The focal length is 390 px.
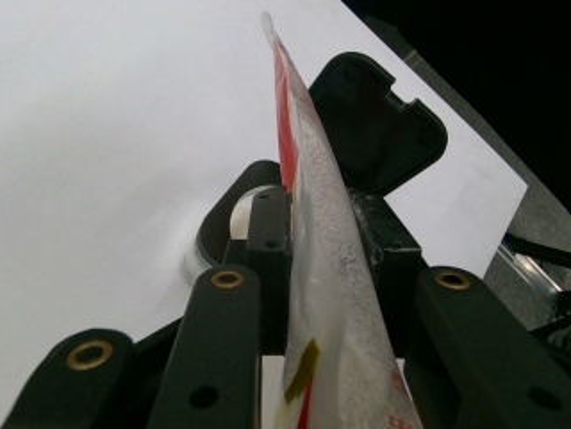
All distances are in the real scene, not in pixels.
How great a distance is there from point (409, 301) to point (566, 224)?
5.305 feet

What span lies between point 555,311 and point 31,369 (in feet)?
4.813

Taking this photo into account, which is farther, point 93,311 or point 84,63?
point 84,63

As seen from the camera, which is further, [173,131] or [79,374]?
[173,131]

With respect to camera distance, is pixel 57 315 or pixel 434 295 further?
pixel 57 315

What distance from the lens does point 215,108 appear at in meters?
0.327

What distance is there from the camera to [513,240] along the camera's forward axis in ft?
4.111

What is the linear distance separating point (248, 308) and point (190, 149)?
0.258m

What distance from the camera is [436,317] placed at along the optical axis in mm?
69

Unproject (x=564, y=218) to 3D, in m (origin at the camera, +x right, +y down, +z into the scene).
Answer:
(0.988, 0.016, 1.385)

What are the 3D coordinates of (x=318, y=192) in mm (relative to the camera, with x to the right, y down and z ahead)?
(8, -5, 94)

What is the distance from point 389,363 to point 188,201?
24.4cm

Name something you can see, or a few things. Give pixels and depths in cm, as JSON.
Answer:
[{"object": "pouch", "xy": [327, 242], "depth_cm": 8.6}, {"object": "hinged black lid", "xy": [380, 126], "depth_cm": 19.7}, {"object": "dark round vessel", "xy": [223, 224], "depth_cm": 21.1}]

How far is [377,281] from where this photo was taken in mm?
83

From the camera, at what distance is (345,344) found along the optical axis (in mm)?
71

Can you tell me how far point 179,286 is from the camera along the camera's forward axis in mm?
271

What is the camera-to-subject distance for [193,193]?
0.296 m

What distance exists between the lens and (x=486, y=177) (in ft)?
1.378
